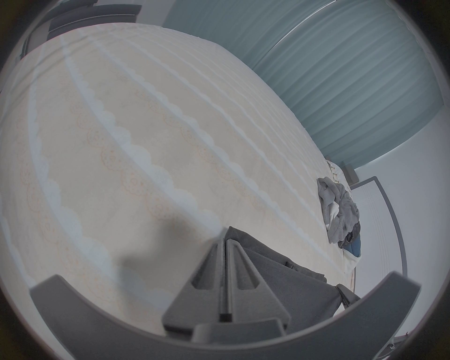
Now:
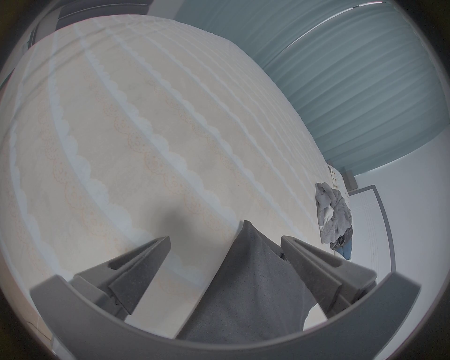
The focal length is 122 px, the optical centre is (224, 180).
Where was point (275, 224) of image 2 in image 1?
[275, 228]
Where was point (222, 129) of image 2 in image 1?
[201, 119]
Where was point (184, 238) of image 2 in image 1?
[146, 252]
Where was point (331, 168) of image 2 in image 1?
[330, 163]
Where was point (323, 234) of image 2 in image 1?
[331, 233]
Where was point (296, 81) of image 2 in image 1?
[287, 78]
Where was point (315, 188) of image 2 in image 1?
[316, 183]
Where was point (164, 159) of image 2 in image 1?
[124, 153]
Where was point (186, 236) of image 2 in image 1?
[149, 250]
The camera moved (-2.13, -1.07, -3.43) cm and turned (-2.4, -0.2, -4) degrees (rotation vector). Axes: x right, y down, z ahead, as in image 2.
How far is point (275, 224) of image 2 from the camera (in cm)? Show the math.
Match in image 1: (275, 228)
Lens distortion: too large to triangulate
Depth ≈ 19.3 cm
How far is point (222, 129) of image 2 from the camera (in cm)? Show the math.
Match in image 1: (201, 119)
Lens distortion: too large to triangulate
Depth ≈ 18.6 cm
